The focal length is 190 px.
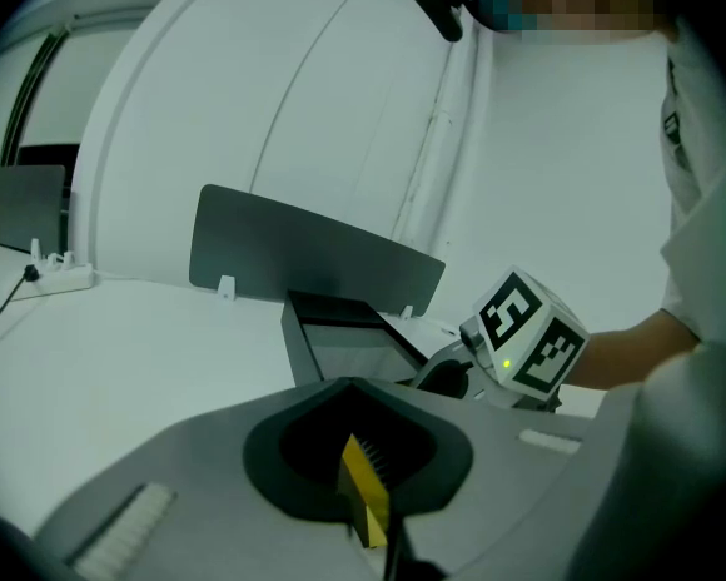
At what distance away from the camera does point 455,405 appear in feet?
0.223

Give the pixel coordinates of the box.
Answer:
(362, 483)

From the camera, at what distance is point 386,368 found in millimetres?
277

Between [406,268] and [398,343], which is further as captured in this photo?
[406,268]

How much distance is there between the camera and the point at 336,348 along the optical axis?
0.919 ft

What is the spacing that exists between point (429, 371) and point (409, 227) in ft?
1.711

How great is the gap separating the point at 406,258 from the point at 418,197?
221 mm

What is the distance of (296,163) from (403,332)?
24.09 inches

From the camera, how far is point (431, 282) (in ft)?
2.362

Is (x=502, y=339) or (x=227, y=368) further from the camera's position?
(x=227, y=368)

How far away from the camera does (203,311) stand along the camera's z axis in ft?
1.027

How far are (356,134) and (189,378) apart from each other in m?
0.726

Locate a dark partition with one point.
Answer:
[312, 247]

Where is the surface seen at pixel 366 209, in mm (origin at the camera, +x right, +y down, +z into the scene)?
(13, -277, 616)

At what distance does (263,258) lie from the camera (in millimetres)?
407

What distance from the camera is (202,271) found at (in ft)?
1.130

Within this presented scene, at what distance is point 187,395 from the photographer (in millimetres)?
156

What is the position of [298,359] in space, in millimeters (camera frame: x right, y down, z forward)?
(-92, 101, 254)

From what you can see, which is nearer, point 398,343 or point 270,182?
point 398,343
